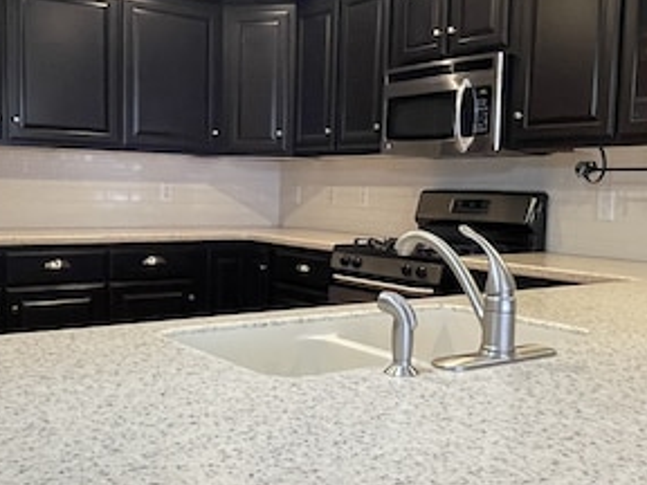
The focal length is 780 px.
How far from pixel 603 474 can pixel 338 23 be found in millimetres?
3466

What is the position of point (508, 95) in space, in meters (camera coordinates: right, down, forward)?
(0.73, -0.58, 3.08)

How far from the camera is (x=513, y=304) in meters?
1.19

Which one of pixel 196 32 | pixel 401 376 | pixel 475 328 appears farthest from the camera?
pixel 196 32

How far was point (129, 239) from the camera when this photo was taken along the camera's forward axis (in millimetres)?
3601

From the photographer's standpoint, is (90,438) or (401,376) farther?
(401,376)

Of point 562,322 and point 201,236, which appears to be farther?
point 201,236

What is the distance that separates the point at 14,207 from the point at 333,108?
1694mm

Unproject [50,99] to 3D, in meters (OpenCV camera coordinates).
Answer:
(-1.30, -0.68, 3.76)

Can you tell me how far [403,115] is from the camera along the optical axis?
11.5 ft

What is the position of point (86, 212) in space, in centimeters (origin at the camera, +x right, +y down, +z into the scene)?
(-127, -16, 419)

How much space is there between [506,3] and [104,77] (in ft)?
6.52

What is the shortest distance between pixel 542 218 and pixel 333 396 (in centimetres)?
254

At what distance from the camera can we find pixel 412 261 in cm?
304

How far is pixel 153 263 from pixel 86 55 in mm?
1088

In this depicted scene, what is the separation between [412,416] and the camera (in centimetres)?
87

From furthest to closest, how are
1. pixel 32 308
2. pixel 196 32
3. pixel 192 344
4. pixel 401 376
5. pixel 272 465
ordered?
pixel 196 32 > pixel 32 308 > pixel 192 344 > pixel 401 376 > pixel 272 465

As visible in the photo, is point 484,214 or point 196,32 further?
point 196,32

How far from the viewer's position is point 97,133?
3900 mm

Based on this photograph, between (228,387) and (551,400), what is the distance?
0.40 meters

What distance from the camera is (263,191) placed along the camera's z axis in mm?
4809

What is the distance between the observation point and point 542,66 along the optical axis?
2940 millimetres

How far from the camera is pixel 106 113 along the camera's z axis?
154 inches
